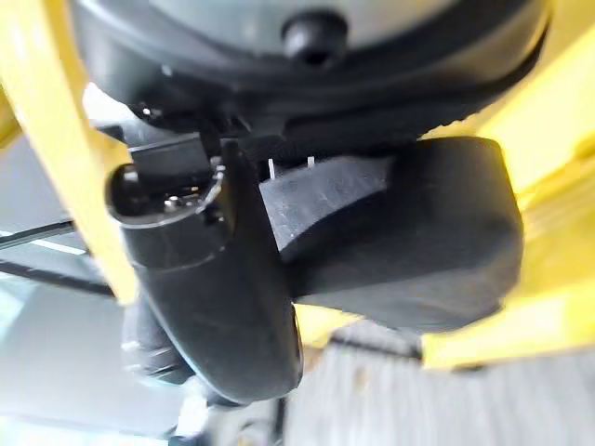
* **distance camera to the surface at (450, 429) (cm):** 84.1
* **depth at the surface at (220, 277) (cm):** 6.5
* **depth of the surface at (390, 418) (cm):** 108.2
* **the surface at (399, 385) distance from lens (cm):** 109.5
